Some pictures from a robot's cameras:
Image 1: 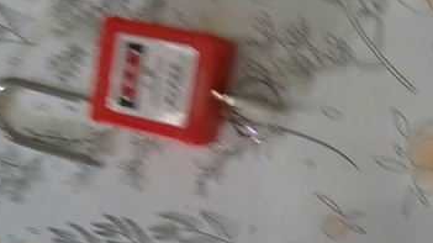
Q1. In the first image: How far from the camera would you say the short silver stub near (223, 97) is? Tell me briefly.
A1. Somewhere near 173mm.

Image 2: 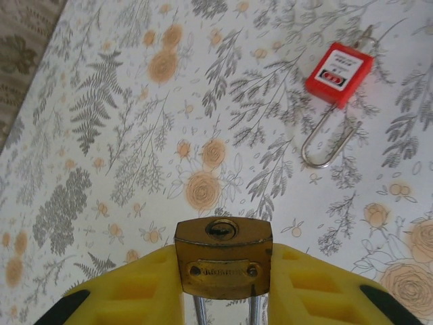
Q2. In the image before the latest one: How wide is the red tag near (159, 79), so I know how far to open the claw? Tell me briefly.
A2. That'd be about 48mm.

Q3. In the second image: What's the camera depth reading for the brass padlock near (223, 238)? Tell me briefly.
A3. Somewhere near 78mm.

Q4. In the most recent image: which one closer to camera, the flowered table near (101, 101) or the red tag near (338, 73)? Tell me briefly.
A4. The nearer one is the red tag.

